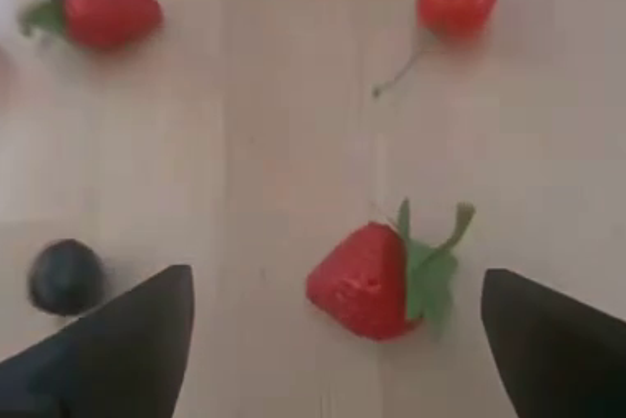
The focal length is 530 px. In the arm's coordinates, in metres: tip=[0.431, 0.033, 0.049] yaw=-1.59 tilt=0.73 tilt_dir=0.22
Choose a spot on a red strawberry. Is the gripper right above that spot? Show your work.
Red strawberry: at (380, 275)
Going straight down, the gripper lands at: (358, 339)
Gap right in the picture ≈ 0.007 m
Gap up in the picture ≈ 0.015 m
Picture right, in the arm's axes = (cos(yaw), sin(yaw)) = (cos(-1.59), sin(-1.59)) = (-0.019, -1.000)
Picture up, in the arm's axes = (-sin(yaw), cos(yaw)) = (1.000, -0.019)
Move = gap right · picture right + gap up · picture up = 0.007 · (-0.019, -1.000) + 0.015 · (1.000, -0.019) = (0.015, -0.007) m
New position = tip + move = (0.431, 0.033) + (0.015, -0.007) = (0.446, 0.026) m
Length of the move = √(0.015² + (-0.007)²) = 0.017 m
Lined up (within 0.02 m)? 0.017 < 0.02, so yes
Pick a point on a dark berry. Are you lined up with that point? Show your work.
Dark berry: at (68, 275)
Going straight down, the gripper lands at: (358, 339)
Gap right in the picture ≈ -0.088 m
Gap up in the picture ≈ 0.019 m
Picture right, in the arm's axes = (cos(yaw), sin(yaw)) = (cos(-1.59), sin(-1.59)) = (-0.019, -1.000)
Picture up, in the arm's axes = (-sin(yaw), cos(yaw)) = (1.000, -0.019)
Move = gap right · picture right + gap up · picture up = -0.088 · (-0.019, -1.000) + 0.019 · (1.000, -0.019) = (0.021, 0.088) m
New position = tip + move = (0.431, 0.033) + (0.021, 0.088) = (0.452, 0.121) m
Length of the move = √(0.021² + 0.088²) = 0.090 m
Lined up (within 0.02 m)? 0.090 ≥ 0.02, so no
